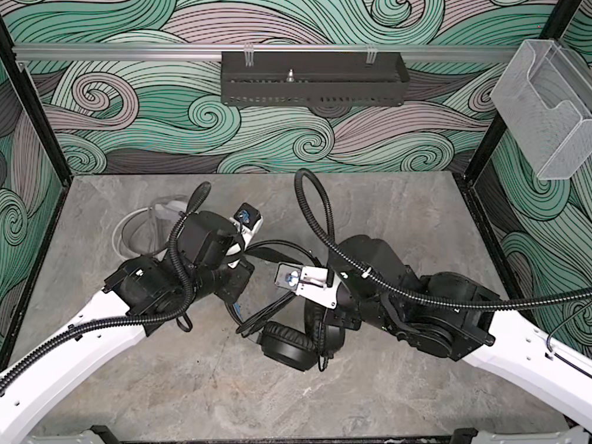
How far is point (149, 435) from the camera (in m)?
0.801
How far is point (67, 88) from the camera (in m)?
1.075
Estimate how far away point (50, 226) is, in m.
1.191
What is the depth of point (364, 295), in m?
0.493
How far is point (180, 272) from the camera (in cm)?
52.4
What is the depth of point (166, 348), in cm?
91.7
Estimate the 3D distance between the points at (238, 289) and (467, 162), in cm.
93.8
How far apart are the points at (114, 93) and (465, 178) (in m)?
1.038
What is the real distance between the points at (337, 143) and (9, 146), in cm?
84.7
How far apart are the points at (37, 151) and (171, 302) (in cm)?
84.6
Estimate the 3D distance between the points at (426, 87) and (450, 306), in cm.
79.8
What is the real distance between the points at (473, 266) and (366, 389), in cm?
43.1
